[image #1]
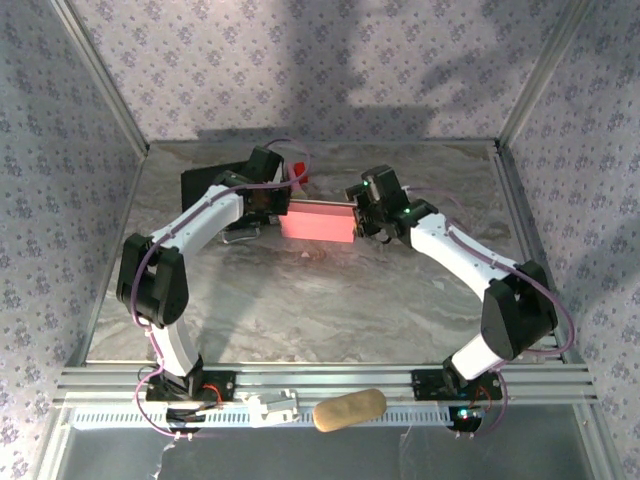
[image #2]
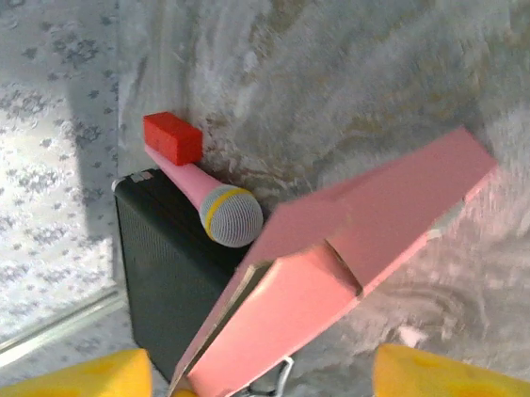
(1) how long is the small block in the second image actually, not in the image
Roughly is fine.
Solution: 7 cm
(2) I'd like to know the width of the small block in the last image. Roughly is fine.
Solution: 4 cm
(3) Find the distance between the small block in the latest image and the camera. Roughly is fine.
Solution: 34 cm
